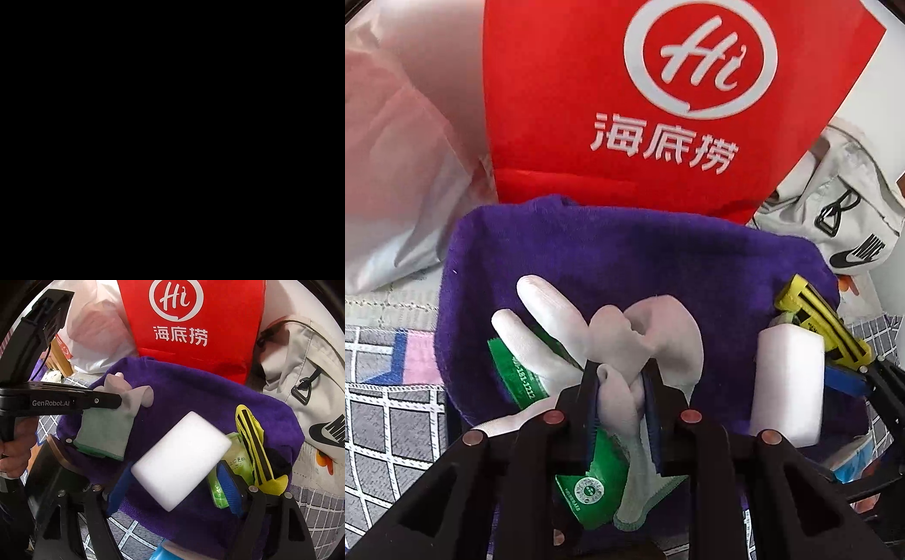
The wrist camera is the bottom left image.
Is it the case that the point at (239, 406) is closer to the camera than the white sponge block @ (181, 459)?

no

distance camera the green packet @ (235, 463)
Answer in a sentence.

Along the camera's viewing axis, the green packet @ (235, 463) is 12.4 cm out.

Determine whether the glove @ (112, 422) or the point at (160, 528) is closer to the camera. Answer in a sentence.

Of the glove @ (112, 422) and the point at (160, 528), nearest the camera position is the point at (160, 528).

What depth would a depth sensor at the camera report for the point at (212, 495)? Answer in a sentence.

Along the camera's viewing axis, the point at (212, 495) is 12.1 cm out.

So which is further, the point at (100, 369) or the point at (180, 439)? Answer in a sentence.

Of the point at (100, 369) and the point at (180, 439), the more remote from the camera is the point at (100, 369).

Say the depth of the point at (253, 414). Answer in a sentence.

Measured from the camera, the point at (253, 414) is 17.4 cm away.

Please report the distance between the lens and the point at (204, 368). Answer in a sentence.

The camera's distance to the point at (204, 368) comes out to 19.8 cm.

